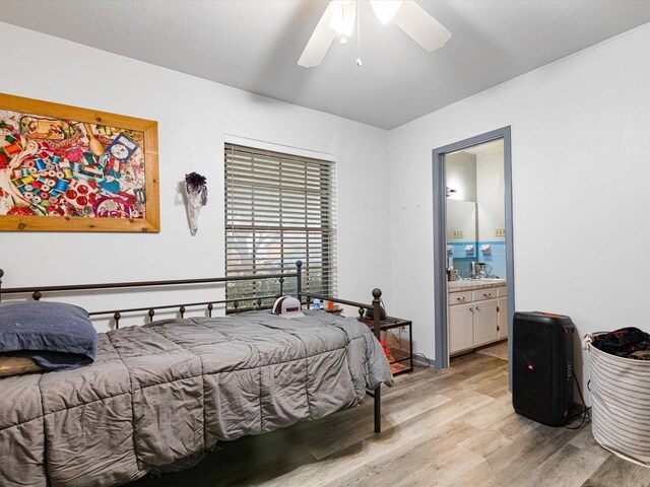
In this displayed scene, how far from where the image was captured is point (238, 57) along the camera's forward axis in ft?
7.79

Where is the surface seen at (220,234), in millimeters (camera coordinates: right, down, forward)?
(-808, -67, 2742)

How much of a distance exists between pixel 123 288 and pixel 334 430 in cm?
164

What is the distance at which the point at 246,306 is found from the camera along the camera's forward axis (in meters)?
2.90

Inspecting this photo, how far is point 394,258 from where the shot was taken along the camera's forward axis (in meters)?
3.81

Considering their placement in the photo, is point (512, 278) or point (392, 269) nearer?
point (512, 278)

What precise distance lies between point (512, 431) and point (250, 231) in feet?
7.56

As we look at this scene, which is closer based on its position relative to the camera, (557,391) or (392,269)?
(557,391)

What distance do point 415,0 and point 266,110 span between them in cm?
150

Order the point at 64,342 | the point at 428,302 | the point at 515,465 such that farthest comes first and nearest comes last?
1. the point at 428,302
2. the point at 515,465
3. the point at 64,342

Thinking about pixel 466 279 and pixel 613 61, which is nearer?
pixel 613 61

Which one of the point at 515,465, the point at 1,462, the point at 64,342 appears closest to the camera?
the point at 1,462

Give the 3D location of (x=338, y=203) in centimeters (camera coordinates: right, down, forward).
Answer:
(13, -39, 345)

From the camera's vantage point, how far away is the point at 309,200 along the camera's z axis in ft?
10.9

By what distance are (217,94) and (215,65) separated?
0.95ft

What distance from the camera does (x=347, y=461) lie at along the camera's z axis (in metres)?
1.87

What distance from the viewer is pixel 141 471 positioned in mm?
1309

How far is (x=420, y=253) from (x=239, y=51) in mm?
2360

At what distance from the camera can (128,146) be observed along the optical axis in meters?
2.37

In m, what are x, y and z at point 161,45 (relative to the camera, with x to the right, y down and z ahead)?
(-1.03, -1.26, 2.24)

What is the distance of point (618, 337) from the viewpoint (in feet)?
6.59

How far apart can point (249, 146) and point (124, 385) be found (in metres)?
2.08

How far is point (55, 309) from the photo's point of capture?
1.48 m
